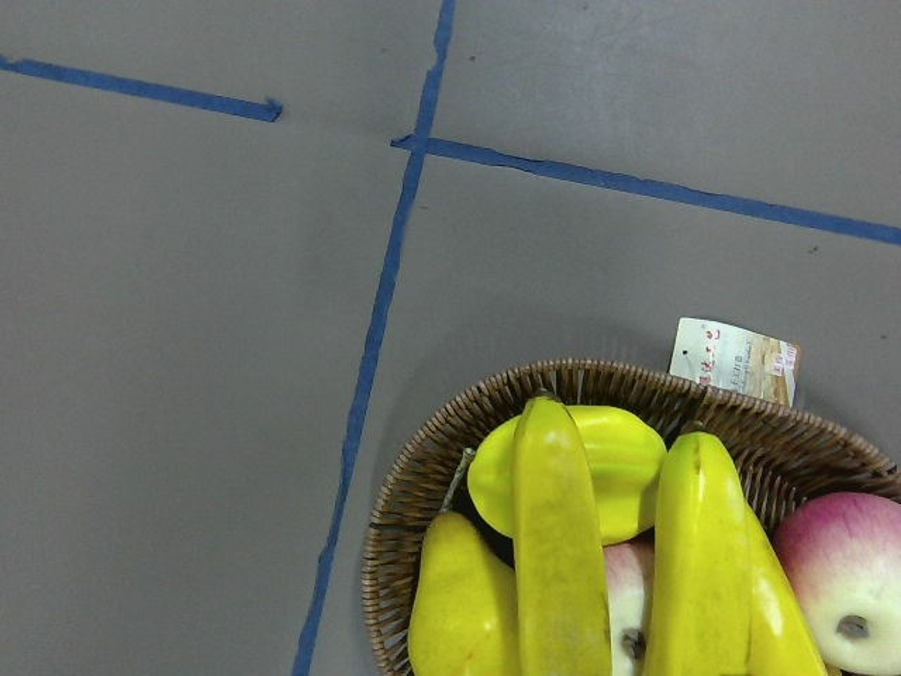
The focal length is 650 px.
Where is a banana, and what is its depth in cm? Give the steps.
Position in the image: (698, 637)
Edge pixels: (655, 553), (749, 557)
Size in the image = √((749 - 655)² + (557 - 553)²) = 94 px
Real size ≈ 3.9 cm
Distance from the camera = focal length · real size / size in the image = 650 · 3.9 / 94 = 27.0 cm
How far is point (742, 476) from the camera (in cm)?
37.2
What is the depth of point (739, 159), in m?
0.387
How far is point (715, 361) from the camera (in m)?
0.374
